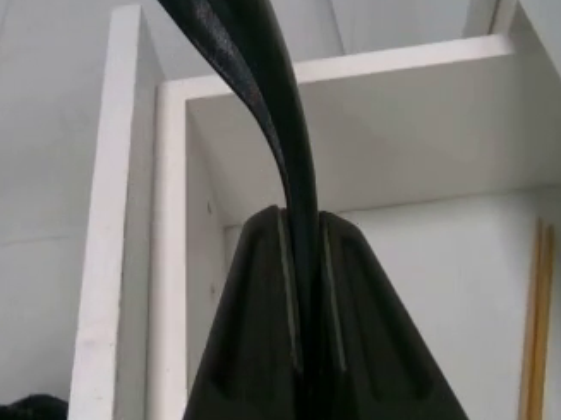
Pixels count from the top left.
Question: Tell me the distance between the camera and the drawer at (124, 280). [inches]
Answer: 9.1 inches

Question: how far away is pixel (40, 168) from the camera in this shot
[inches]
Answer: 36.6 inches

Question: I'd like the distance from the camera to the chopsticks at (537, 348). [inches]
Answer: 13.6 inches

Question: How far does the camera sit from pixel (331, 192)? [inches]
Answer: 16.0 inches

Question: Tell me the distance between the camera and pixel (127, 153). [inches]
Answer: 10.5 inches

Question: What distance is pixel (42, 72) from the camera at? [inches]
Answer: 42.3 inches

